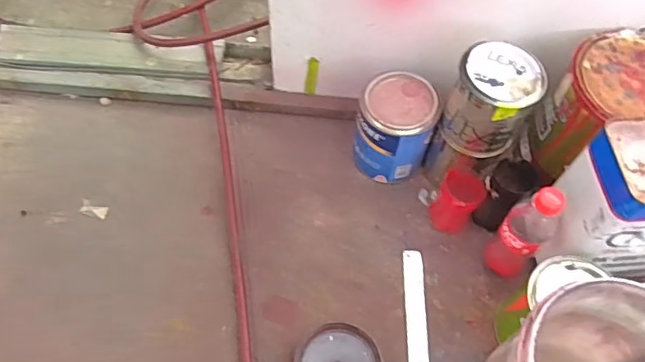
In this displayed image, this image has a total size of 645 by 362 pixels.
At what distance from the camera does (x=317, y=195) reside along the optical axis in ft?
2.57

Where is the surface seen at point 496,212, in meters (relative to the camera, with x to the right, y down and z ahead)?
(0.236, 0.043, 0.724)

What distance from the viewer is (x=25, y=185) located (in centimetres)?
76.8

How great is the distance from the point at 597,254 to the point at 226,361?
0.46m

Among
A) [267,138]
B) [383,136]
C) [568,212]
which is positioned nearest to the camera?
[568,212]

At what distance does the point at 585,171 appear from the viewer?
23.60 inches

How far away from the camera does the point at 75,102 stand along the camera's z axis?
0.85 m

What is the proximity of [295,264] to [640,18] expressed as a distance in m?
0.55

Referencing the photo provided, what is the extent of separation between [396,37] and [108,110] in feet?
1.51

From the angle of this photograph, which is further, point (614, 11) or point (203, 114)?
point (203, 114)

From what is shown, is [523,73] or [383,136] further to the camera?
[383,136]

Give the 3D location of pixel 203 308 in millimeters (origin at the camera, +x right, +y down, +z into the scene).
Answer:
(-155, 167, 700)

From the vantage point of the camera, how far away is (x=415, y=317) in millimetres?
706

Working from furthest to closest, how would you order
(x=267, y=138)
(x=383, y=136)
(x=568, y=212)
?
(x=267, y=138) > (x=383, y=136) > (x=568, y=212)

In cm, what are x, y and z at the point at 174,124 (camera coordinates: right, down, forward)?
(-23.0, -8.9, 82.9)

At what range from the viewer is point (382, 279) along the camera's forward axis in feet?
2.38

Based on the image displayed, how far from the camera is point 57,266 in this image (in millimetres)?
720

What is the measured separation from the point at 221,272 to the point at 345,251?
0.17 meters

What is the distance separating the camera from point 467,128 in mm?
665

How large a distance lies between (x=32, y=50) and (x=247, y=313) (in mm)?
550

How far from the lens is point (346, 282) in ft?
2.37

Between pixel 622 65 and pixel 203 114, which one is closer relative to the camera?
pixel 622 65

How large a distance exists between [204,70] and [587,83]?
550mm
